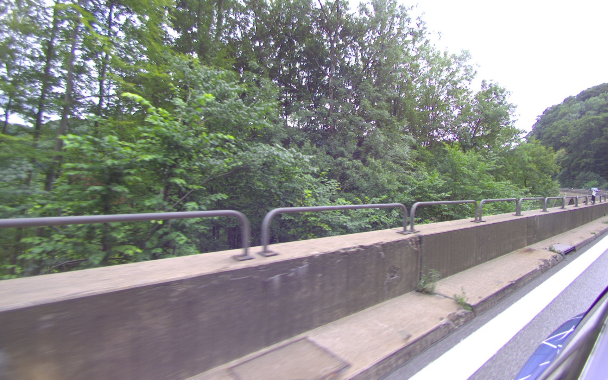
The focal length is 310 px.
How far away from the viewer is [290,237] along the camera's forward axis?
1457 centimetres

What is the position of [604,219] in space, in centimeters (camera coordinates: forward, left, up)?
(1405, -1363, -144)

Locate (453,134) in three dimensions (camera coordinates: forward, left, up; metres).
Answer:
(31.78, -15.57, 5.04)

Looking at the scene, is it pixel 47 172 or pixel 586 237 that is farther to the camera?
pixel 47 172

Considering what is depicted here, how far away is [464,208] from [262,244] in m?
15.8

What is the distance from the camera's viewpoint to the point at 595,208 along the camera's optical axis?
13748 mm

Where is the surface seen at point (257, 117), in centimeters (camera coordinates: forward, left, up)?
(1127, 152, 237)

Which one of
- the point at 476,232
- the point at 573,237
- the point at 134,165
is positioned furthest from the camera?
the point at 573,237

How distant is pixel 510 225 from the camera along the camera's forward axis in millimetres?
6528

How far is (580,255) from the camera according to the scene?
7.08 m

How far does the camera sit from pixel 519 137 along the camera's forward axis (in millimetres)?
31328

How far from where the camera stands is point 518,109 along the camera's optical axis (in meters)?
27.7

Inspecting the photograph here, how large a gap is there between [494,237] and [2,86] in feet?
48.1

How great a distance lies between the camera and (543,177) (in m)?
36.0

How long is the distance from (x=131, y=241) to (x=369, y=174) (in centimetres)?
963

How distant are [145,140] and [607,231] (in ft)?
50.4

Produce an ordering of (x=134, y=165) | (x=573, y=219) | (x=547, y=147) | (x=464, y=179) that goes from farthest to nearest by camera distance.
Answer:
(x=547, y=147) > (x=464, y=179) > (x=573, y=219) > (x=134, y=165)

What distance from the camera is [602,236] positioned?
388 inches

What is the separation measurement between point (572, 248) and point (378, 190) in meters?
6.53

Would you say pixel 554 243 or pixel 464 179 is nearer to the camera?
pixel 554 243

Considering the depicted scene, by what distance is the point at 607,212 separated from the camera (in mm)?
16502

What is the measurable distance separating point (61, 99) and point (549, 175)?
4317 centimetres
